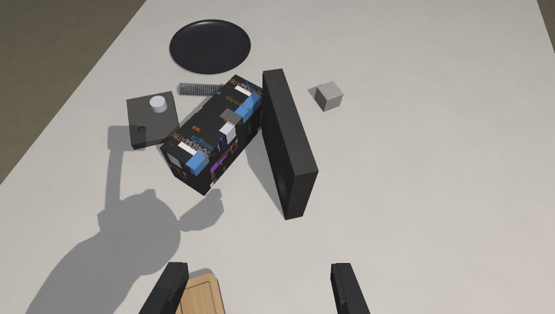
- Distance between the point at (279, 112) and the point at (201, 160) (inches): 4 inches
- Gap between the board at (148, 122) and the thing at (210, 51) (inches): 2 inches
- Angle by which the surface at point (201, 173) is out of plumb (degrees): 0°
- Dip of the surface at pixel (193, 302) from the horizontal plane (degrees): 0°
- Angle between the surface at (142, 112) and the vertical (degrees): 90°
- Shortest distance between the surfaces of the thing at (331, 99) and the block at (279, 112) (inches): 3 inches
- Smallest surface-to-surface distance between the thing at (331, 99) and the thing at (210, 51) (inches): 6 inches
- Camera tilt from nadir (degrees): 31°
